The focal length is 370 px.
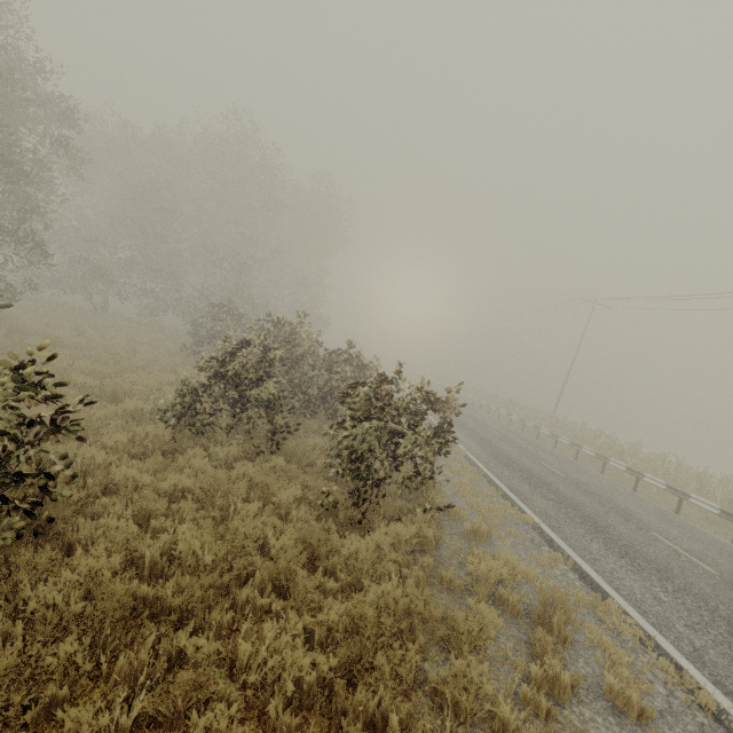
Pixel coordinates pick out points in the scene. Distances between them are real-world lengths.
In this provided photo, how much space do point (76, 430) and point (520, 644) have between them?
5.90 metres

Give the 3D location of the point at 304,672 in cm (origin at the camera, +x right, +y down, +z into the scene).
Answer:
(-55, 268, 321)

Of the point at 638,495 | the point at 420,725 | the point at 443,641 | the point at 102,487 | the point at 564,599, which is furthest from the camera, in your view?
the point at 638,495

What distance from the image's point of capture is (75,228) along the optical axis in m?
24.9

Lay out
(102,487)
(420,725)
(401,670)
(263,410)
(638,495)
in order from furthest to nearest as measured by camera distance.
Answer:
(638,495) > (263,410) > (102,487) > (401,670) > (420,725)

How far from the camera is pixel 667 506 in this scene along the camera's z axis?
48.2 feet

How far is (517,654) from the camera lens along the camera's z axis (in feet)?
14.8

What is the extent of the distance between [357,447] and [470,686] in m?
3.47

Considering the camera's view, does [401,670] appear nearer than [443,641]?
Yes

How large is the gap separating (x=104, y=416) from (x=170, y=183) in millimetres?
22029

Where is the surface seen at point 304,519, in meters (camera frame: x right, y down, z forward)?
(-1.07, 2.62, 6.28)

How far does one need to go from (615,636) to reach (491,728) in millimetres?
3160

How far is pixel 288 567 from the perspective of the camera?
4.69 m

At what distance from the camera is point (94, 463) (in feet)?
20.2

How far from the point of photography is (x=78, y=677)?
9.94 feet

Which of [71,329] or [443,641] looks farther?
[71,329]

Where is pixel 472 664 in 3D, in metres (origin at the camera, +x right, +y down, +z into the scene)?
(1.04, 2.92, 3.59)

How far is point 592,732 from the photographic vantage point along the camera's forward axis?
3723 millimetres

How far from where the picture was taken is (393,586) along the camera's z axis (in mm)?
4629

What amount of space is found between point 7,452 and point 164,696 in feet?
9.94

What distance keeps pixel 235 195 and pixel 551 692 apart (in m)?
30.1

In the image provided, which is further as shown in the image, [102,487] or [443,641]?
[102,487]
